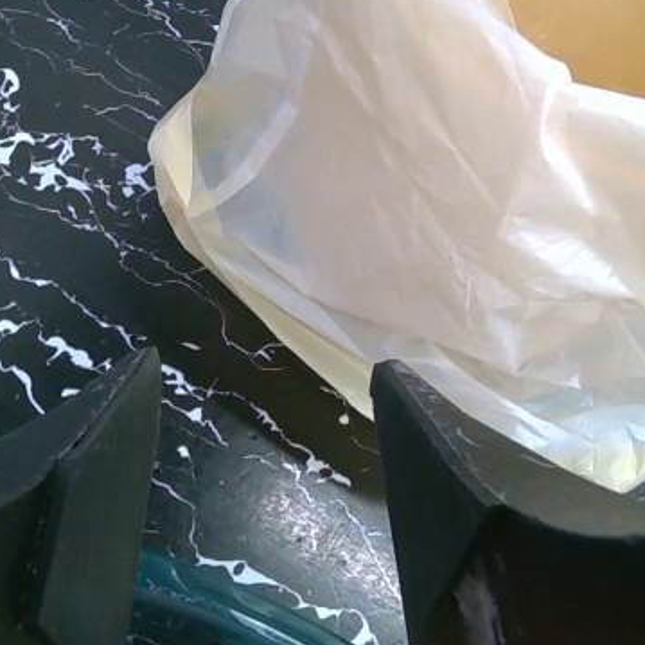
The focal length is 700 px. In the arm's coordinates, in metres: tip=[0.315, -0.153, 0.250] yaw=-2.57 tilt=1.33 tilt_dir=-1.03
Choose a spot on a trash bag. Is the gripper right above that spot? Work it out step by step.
Trash bag: pixel (547, 173)
Going straight down, the gripper lands at: (217, 525)
Error right in the picture: about 0.074 m
Error up in the picture: about 0.062 m
Picture right, in the arm's axes = (cos(yaw), sin(yaw)) = (cos(-2.57), sin(-2.57)) = (-0.841, -0.541)
Picture up, in the arm's axes = (-sin(yaw), cos(yaw)) = (0.541, -0.841)
Move = error right * picture right + error up * picture up = 0.074 * (-0.841, -0.541) + 0.062 * (0.541, -0.841) = (-0.029, -0.092) m
New position = tip + move = (0.315, -0.153) + (-0.029, -0.092) = (0.286, -0.245) m
Distance to move = sqrt((-0.029)^2 + (-0.092)^2) = 0.096 m
Lined up (within 0.02 m)? 0.096 >= 0.02, so no
